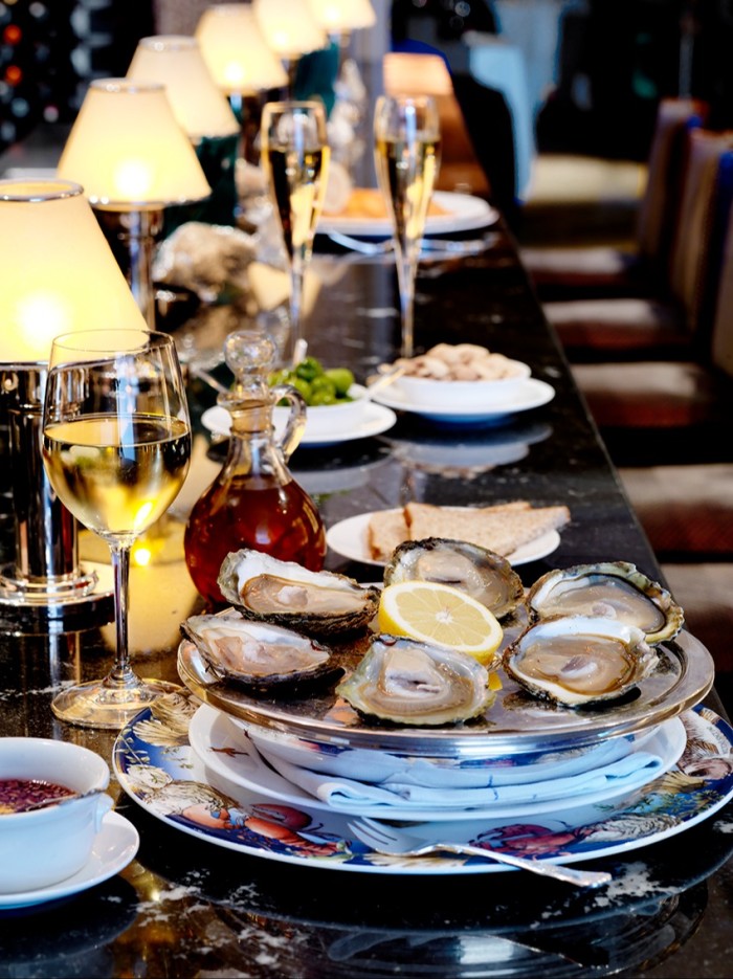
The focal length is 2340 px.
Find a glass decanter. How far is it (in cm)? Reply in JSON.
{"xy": [254, 476], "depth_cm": 149.4}
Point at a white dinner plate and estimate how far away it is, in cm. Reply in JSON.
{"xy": [528, 797], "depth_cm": 114.9}
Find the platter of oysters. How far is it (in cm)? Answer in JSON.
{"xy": [434, 688], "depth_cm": 115.3}
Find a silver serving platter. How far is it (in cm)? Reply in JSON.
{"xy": [475, 735], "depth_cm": 111.6}
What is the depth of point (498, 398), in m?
2.009
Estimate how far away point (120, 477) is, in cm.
131.6
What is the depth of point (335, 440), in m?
1.879
